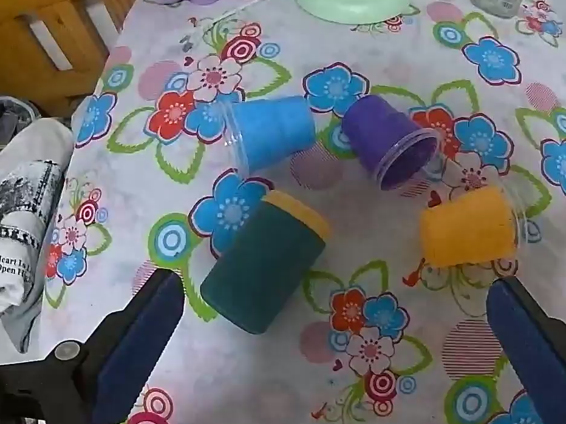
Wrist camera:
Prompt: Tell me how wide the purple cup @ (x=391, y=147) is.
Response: About 5.8 cm, judging by the image.

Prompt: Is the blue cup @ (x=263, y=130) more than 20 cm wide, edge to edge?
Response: nope

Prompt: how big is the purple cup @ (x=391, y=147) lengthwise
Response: Best guess, 9.2 cm.

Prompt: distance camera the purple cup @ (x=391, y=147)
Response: Estimated at 30.7 cm.

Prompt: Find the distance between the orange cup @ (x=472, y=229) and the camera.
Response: 28.4 cm or so.

